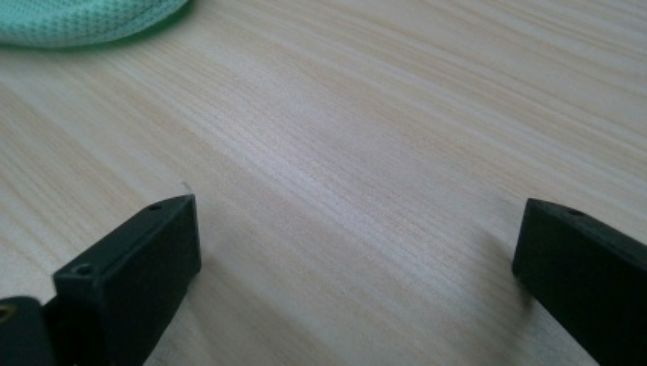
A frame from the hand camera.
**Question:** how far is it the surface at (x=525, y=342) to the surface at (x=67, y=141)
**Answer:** 16.0 centimeters

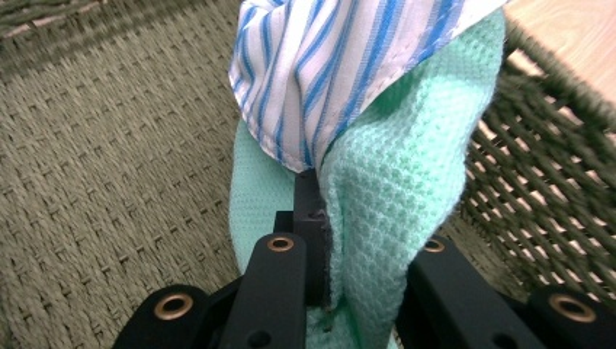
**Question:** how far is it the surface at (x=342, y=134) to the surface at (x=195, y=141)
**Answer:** 15.6 centimeters

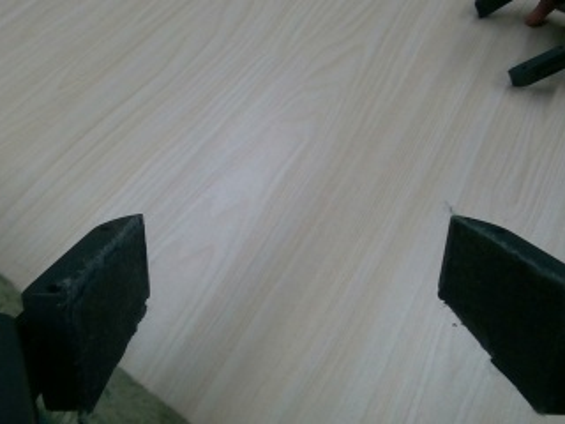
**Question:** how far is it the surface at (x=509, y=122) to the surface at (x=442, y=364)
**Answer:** 21.7 centimeters

